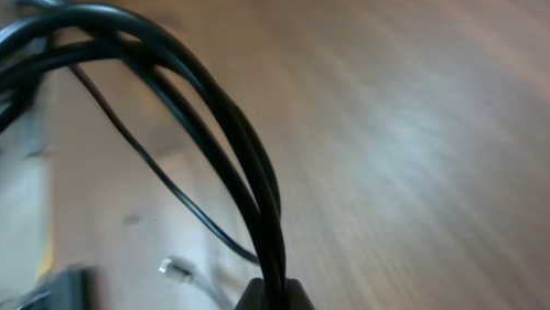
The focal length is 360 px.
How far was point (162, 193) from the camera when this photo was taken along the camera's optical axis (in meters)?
0.315

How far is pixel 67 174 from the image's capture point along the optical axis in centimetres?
38.9

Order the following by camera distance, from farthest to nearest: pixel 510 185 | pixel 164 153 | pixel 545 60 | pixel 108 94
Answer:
pixel 108 94 > pixel 164 153 > pixel 545 60 > pixel 510 185

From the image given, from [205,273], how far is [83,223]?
0.521 ft

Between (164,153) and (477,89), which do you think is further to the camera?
(164,153)

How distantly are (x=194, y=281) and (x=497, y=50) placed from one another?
0.878 feet

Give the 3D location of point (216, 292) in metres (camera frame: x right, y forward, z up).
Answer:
(-0.041, 0.251, -0.098)

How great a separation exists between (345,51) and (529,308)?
0.700 ft

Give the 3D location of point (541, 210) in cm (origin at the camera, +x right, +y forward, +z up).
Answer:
(14.4, 19.0, -3.0)

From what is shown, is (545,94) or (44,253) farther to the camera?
(44,253)

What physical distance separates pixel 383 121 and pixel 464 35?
0.085 meters

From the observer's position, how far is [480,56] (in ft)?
0.799

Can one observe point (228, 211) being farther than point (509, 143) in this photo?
Yes

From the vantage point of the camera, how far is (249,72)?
0.333 metres

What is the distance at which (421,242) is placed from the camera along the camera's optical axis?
20.9 centimetres

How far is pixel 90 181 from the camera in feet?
1.201

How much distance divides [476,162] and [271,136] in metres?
0.147

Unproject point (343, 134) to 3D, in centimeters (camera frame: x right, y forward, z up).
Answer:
(5.0, 26.3, 1.5)

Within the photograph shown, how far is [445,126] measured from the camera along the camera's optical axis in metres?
0.233

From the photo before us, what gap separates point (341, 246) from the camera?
0.228m

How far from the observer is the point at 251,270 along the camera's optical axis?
0.248 m

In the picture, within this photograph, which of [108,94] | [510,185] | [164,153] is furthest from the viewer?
[108,94]

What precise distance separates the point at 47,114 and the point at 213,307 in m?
0.367
